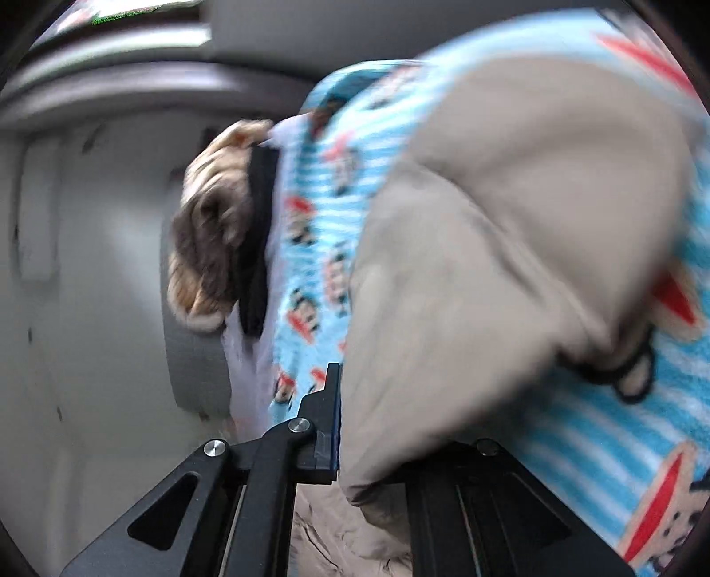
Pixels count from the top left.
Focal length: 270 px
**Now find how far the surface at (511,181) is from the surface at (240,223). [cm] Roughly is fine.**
Estimated: 54 centimeters.

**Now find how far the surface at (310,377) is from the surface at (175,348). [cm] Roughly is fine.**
Estimated: 149 centimeters.

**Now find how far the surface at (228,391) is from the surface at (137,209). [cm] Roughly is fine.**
Estimated: 130 centimeters.

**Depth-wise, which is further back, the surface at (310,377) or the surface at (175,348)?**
The surface at (175,348) is deeper.

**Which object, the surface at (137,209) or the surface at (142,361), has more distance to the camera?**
The surface at (142,361) is the farther one.

